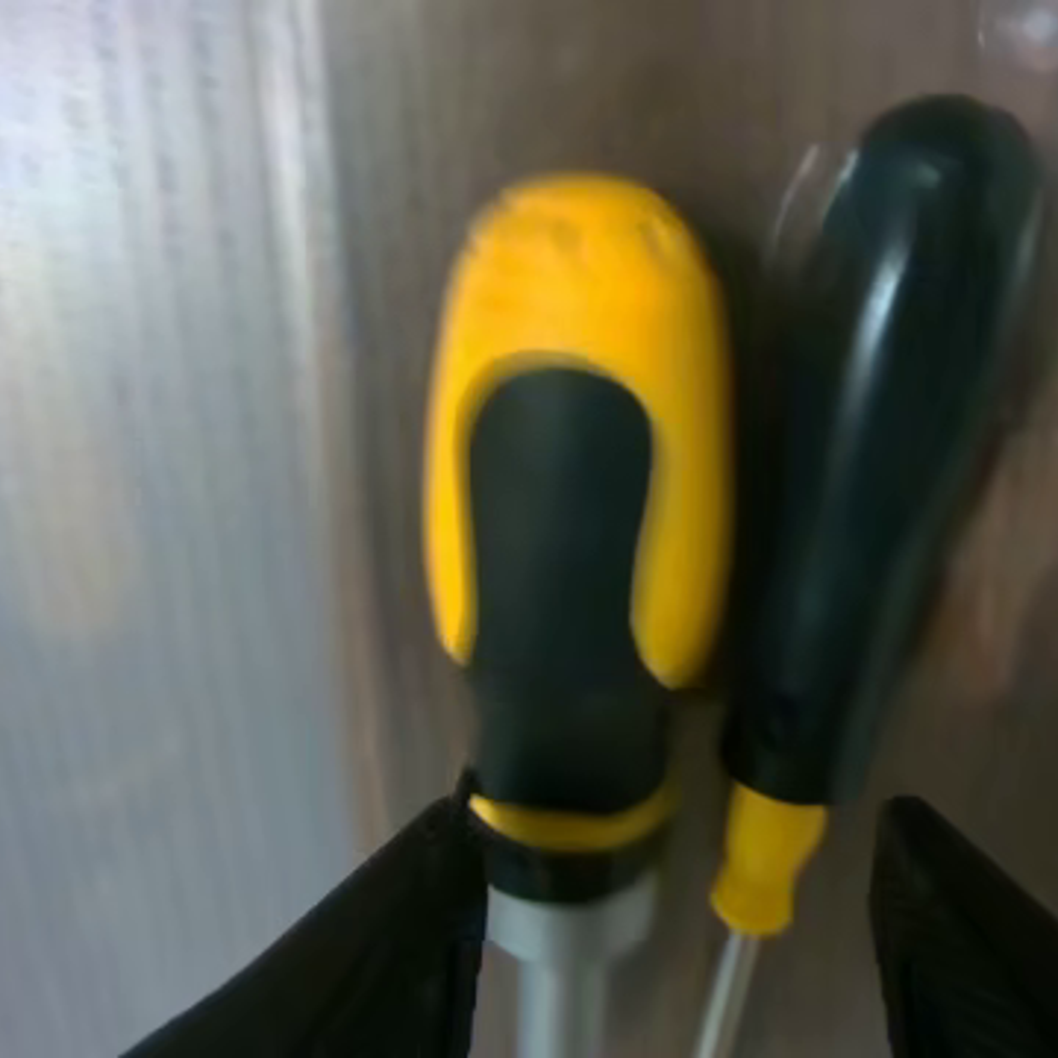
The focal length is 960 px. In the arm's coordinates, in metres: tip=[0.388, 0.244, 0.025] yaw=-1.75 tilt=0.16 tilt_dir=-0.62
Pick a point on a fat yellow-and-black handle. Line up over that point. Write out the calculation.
Fat yellow-and-black handle: pixel (580, 459)
Going straight down, the gripper lands at: (666, 824)
Gap right in the image ≈ -0.008 m
Gap up in the image ≈ 0.041 m
Image right, in the arm's axes = (cos(yaw), sin(yaw)) = (cos(-1.75), sin(-1.75)) = (-0.178, -0.984)
Image up, in the arm's axes = (-sin(yaw), cos(yaw)) = (0.984, -0.178)
Move = gap right · image right + gap up · image up = -0.008 · (-0.178, -0.984) + 0.041 · (0.984, -0.178) = (0.042, 0.001) m
New position = tip + move = (0.388, 0.244) + (0.042, 0.001) = (0.430, 0.245) m
Distance to move = √(0.042² + 0.001²) = 0.042 m
Already lined up (within 0.02 m)? 0.042 ≥ 0.02, so no
